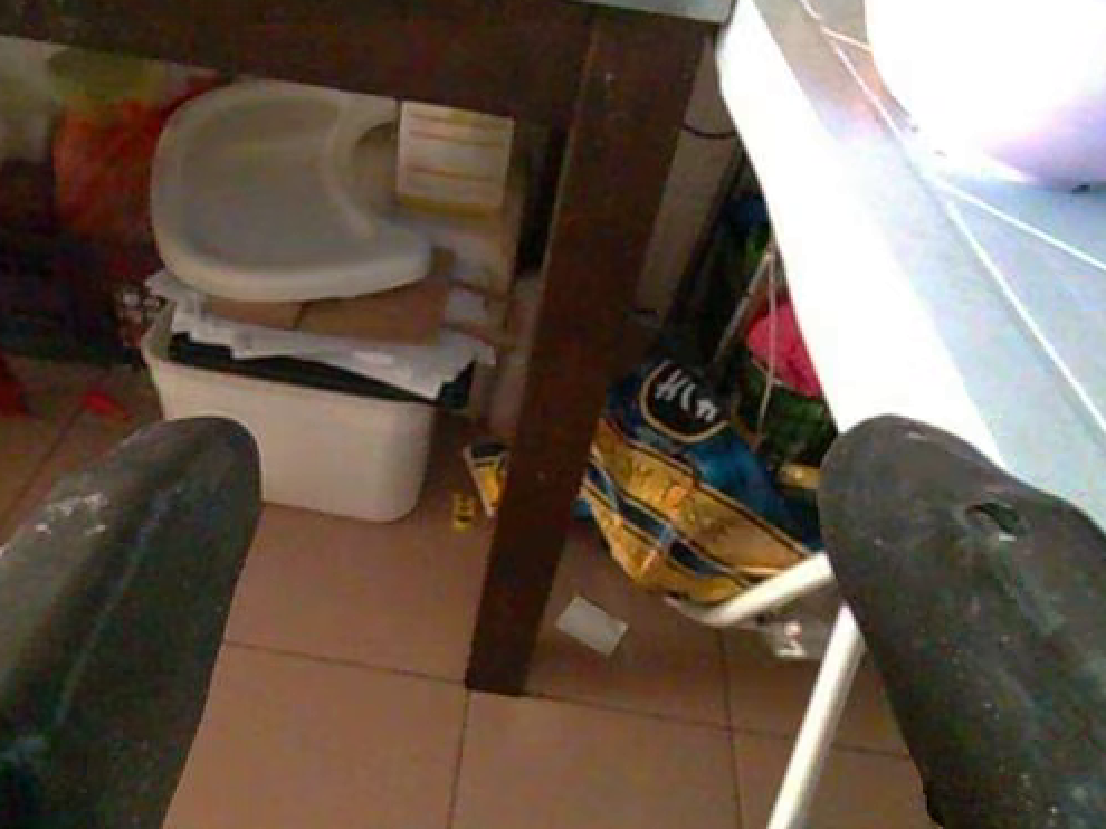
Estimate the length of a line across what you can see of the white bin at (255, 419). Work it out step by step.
Physical span ≈ 30.3 cm
Endpoints: (154, 383), (421, 480)
Span in the image = √((421 − 154)² + (480 − 383)²) = 284 px
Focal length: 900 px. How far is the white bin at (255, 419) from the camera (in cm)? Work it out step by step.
Distance = focal length × physical span ÷ span in the image = 900 × 30.3 ÷ 284 = 96.0 cm
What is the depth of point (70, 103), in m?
1.05
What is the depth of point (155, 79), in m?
1.07
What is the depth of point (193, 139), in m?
1.08
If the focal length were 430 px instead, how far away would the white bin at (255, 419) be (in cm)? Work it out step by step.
Distance = focal length × physical span ÷ span in the image = 430 × 30.3 ÷ 284 = 45.9 cm
